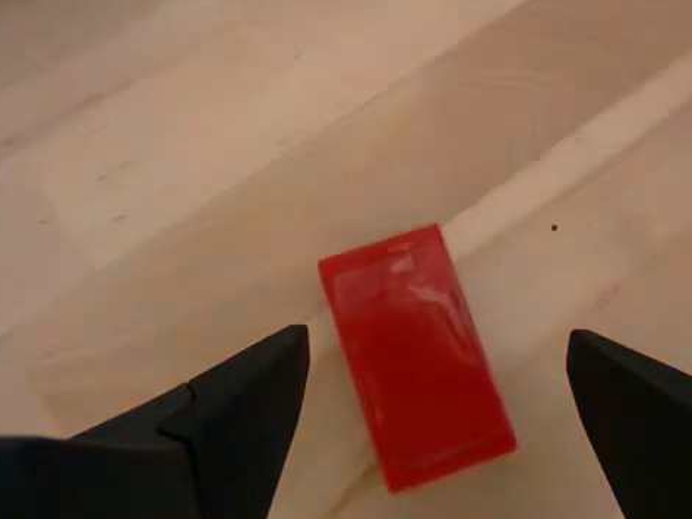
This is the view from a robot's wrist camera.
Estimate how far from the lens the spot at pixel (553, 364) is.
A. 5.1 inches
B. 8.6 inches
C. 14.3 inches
A
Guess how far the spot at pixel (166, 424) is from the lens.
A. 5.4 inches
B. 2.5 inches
B
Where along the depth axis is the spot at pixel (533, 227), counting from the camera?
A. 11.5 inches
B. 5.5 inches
B
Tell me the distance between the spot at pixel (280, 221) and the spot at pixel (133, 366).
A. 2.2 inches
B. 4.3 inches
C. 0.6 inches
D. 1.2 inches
A
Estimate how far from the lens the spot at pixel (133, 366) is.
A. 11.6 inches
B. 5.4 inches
B
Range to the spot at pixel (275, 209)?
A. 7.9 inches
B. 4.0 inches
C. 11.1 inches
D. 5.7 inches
D
